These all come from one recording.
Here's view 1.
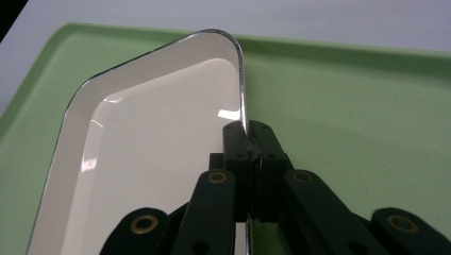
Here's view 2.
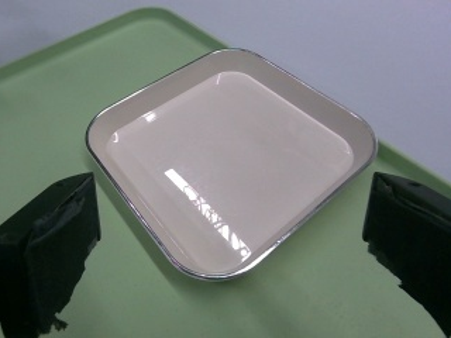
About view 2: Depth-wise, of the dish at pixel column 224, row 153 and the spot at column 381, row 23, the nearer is the dish at pixel column 224, row 153.
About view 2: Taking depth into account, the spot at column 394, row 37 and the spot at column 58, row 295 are 337 millimeters apart.
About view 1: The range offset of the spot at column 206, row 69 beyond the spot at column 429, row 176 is 65 millimeters.
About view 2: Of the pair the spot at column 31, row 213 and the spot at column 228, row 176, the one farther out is the spot at column 228, row 176.
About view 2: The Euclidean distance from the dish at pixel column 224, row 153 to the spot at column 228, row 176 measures 19 millimeters.
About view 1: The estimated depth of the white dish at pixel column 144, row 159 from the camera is 153 millimeters.
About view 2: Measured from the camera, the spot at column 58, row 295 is 66 millimeters away.
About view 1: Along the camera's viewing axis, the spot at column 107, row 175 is 165 millimeters out.
